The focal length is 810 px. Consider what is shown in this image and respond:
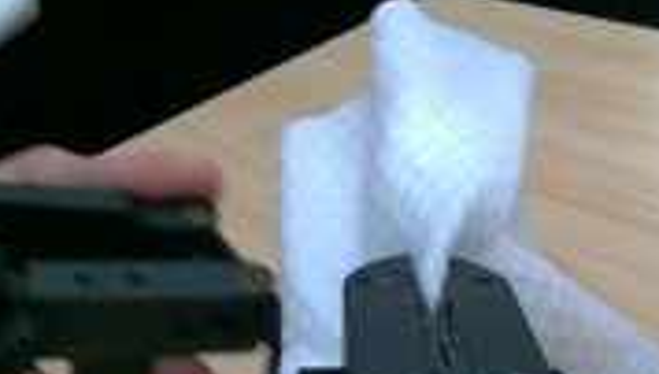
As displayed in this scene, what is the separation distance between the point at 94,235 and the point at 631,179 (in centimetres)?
30.4

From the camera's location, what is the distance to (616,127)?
0.45m

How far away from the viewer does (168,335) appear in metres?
0.17

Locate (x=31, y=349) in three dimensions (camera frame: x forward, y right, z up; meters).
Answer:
(0.151, -0.056, -0.031)

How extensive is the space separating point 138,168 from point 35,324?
1.83 inches

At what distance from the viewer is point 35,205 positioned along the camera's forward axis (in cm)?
16.5

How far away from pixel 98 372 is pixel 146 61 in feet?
2.83

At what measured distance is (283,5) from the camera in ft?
3.80

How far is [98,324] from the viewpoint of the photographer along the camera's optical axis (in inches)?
6.28

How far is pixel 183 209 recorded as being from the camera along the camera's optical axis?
181 millimetres

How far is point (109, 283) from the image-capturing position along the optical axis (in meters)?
0.16

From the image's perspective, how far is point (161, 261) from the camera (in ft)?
0.58

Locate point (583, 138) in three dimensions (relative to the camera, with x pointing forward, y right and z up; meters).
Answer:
(0.441, 0.139, 0.026)

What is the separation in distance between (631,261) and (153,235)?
24.3cm
